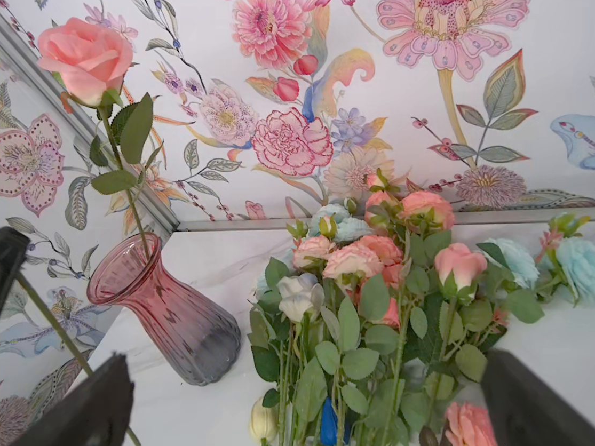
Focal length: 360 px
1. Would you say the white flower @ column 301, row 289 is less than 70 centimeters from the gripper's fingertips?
Yes
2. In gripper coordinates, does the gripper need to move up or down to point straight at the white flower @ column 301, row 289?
Down
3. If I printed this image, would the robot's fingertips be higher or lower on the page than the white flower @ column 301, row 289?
Lower
